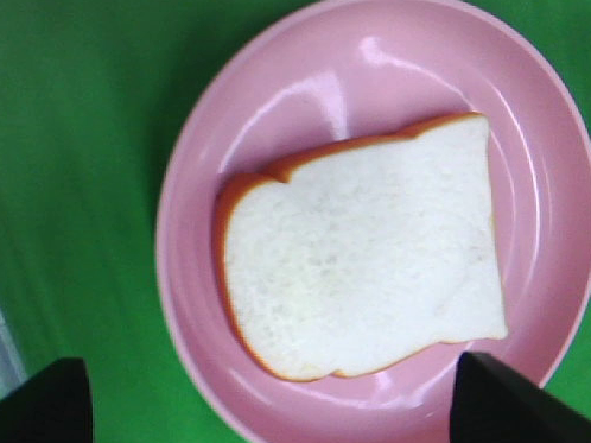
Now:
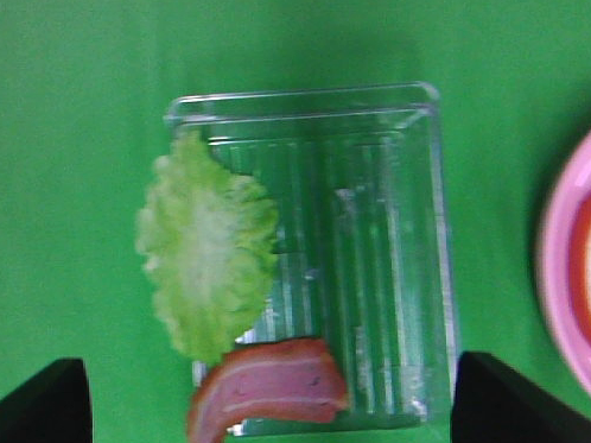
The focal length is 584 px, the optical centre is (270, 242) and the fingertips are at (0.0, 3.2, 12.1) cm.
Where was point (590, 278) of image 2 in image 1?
[234, 300]
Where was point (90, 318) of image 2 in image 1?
out of view
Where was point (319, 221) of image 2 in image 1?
out of view
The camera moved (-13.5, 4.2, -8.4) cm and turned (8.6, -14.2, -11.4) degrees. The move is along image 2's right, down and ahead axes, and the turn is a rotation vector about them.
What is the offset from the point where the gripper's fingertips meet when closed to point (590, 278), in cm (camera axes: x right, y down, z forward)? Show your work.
Match in image 1: (234, 300)
Lens distortion: small
Corrected for the turn = (234, 300) rotated by (-8.6, 14.2, 11.4) degrees = (360, 398)
Disparity in x = 360 − 590 = -230 px
Pixels from centre = 360 − 270 = 90 px
Depth = (focal length × move right − pixels from centre × move ahead) / disparity = (584 × (-13.5) − 90 × (-8.4)) / (-230) = (-7884 − (-756)) / (-230) = -7128 / (-230) = 31.0 cm
Right of the camera ≈ 16.8 cm
Down from the camera ≈ 1.9 cm
Offset = (right, down, depth) − fingertips = (16.8, 1.9, 31.0) − (0.0, 3.2, 12.1) = (16.8, -1.3, 18.9) cm
If I closed now, would that point be between the fingertips? no
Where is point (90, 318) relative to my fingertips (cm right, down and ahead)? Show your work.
Match in image 1: out of view, so can't triangulate
Depth by eye ≈ 34.1 cm
Right of the camera = (x − centre x) × depth / focal length = (90 − 270) × 34.1 / 584 = -10.5 cm
Down from the camera = (y − centre y) × depth / focal length = (318 − 242) × 34.1 / 584 = 4.4 cm
Offset = (right, down, depth) − fingertips = (-10.5, 4.4, 34.1) − (0.0, 3.2, 12.1) = (-10.5, 1.2, 22.0) cm
If I closed now, would that point be between the fingertips? no
